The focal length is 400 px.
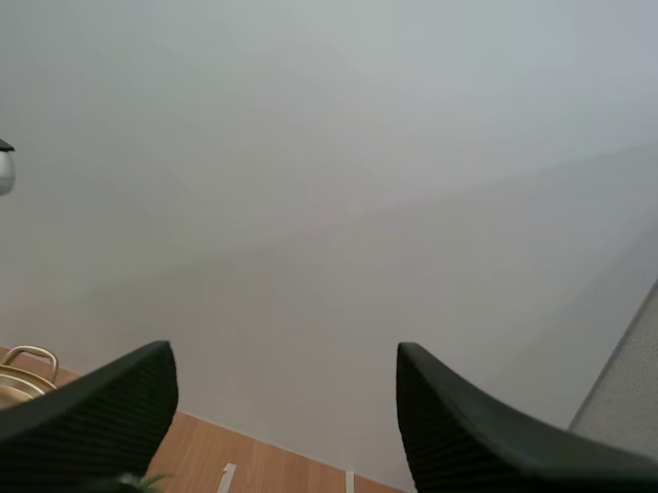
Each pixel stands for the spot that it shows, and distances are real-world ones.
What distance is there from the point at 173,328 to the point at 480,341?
1.335ft

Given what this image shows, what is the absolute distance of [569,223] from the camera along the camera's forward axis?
1.597ft

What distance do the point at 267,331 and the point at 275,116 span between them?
26.9 cm

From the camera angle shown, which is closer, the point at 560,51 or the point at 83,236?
the point at 560,51

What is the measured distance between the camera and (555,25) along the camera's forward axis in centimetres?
43.2

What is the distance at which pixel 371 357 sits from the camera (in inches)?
20.93

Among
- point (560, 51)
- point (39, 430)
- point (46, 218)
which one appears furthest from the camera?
point (46, 218)

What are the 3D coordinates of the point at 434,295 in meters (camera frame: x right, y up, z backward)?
(0.132, -0.057, -0.510)

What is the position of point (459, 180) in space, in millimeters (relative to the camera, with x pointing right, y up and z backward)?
(151, 84, -473)

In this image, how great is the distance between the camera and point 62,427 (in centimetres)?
7.0

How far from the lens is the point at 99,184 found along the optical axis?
0.48 m

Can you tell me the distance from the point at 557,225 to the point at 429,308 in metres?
0.19

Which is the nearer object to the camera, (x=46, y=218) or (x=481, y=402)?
(x=481, y=402)

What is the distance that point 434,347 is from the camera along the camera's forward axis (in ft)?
1.73

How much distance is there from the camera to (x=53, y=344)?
0.53 metres

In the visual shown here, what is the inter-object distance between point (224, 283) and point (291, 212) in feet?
0.42

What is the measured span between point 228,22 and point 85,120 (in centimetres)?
20.3

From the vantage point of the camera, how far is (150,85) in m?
0.45

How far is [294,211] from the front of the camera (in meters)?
0.48

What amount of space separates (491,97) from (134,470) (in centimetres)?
48.0

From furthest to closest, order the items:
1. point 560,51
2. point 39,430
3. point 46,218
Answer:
point 46,218, point 560,51, point 39,430

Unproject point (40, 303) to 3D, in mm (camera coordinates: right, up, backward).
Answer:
(-382, -70, -518)
